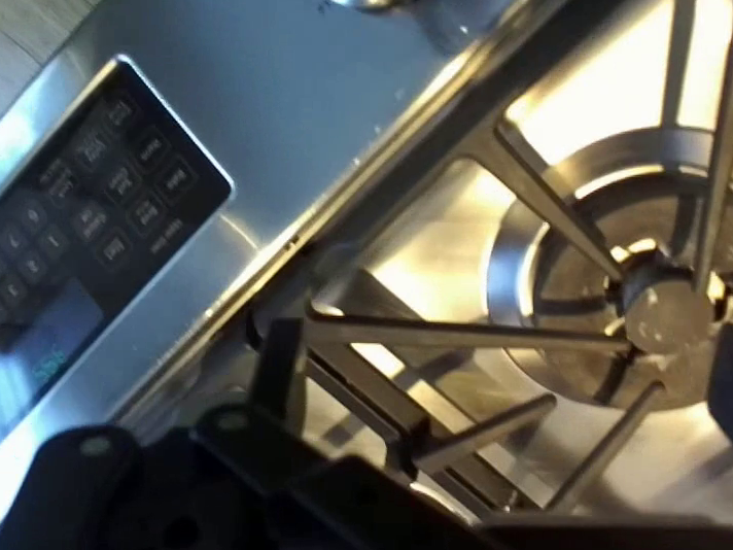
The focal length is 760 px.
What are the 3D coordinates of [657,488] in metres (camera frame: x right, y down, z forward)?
(0.171, 0.125, 0.444)

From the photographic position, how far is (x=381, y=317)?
337mm

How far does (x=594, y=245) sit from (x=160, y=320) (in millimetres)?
202

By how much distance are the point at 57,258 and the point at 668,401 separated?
31.1cm

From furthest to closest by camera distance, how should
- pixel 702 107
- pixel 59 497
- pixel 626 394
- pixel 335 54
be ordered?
pixel 626 394, pixel 702 107, pixel 335 54, pixel 59 497

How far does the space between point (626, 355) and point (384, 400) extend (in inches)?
4.72

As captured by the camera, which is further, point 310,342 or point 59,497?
point 310,342

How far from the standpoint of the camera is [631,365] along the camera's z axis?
370 millimetres

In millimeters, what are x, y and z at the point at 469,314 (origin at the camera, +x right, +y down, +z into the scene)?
(52, 20, 382)

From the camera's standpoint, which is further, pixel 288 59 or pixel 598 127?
pixel 598 127

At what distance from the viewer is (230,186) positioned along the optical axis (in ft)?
1.101

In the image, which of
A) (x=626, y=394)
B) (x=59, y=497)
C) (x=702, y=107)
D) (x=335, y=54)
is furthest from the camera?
(x=626, y=394)

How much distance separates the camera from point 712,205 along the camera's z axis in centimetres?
31.0

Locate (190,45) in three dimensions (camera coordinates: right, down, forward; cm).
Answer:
(-7.6, -10.0, 32.7)

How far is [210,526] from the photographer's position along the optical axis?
11.5 cm

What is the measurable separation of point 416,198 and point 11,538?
240mm

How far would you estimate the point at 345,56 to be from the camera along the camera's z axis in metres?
0.305

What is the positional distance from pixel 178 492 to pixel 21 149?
1.011 ft

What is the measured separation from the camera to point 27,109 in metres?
0.362

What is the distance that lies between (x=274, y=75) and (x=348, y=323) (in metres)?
0.111

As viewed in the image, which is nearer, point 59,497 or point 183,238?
point 59,497

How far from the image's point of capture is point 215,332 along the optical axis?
1.153ft

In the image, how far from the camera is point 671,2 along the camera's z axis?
316mm
